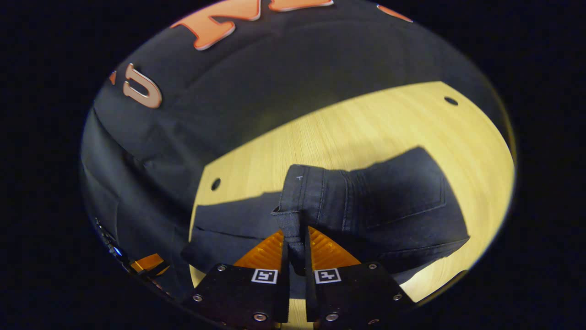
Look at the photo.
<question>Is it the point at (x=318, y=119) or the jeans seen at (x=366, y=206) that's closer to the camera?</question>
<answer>jeans seen at (x=366, y=206)</answer>
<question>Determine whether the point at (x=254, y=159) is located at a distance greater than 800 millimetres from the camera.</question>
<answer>No.</answer>
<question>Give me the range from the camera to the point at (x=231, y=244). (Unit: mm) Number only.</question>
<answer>284</answer>
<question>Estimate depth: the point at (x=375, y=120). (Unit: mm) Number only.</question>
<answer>320</answer>
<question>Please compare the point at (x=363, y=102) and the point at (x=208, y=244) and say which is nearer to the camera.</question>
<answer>point at (x=208, y=244)</answer>
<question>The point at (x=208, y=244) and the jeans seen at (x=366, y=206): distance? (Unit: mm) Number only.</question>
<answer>405</answer>
